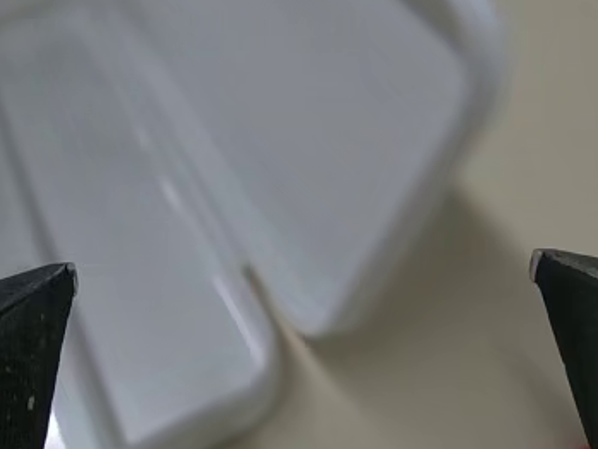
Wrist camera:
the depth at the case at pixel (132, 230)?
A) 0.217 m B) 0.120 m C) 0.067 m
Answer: A
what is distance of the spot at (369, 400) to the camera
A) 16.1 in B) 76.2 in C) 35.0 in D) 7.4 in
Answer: D
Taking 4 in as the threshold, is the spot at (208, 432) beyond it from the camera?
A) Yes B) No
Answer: A
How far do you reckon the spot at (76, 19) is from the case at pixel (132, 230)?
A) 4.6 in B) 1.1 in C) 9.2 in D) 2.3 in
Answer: A
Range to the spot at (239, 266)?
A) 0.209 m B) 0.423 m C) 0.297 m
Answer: A
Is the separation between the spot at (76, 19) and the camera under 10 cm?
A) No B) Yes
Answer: A
